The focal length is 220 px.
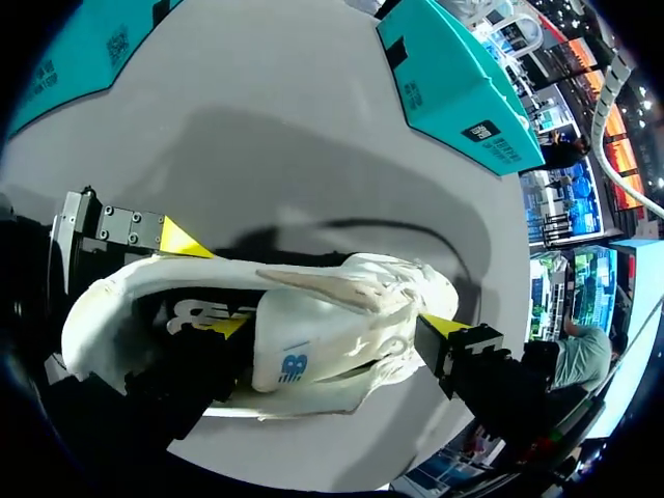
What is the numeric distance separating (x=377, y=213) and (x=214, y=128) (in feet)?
0.600

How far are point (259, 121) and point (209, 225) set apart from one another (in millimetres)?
108

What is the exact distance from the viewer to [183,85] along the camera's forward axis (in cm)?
14.1

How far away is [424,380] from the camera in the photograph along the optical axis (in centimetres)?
23.9

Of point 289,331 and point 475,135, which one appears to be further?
point 475,135

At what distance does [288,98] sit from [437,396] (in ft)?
1.476

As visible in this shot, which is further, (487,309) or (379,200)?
(487,309)

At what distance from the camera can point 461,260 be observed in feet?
0.967

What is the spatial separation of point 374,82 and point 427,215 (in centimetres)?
20.7

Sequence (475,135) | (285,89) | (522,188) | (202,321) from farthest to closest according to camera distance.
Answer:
(522,188), (475,135), (285,89), (202,321)

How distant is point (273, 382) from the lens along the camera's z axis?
0.084 metres

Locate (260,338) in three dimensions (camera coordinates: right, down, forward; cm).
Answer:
(-3.1, 4.1, 8.0)

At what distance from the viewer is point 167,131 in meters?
0.136

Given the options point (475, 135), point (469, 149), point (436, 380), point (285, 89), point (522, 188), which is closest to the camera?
point (285, 89)

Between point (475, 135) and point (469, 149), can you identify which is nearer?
point (475, 135)

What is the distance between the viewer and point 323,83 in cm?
21.7

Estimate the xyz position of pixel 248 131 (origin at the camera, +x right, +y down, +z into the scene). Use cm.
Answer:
(-8.1, -9.9, 17.3)

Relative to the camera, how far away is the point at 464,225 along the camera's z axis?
0.310 metres

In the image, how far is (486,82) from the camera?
15.8 cm

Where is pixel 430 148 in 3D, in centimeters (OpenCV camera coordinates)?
(14.0, -13.6, 29.2)

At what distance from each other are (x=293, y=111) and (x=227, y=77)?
0.285 feet

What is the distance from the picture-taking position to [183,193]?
0.143 metres

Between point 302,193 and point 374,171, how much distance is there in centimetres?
8.9
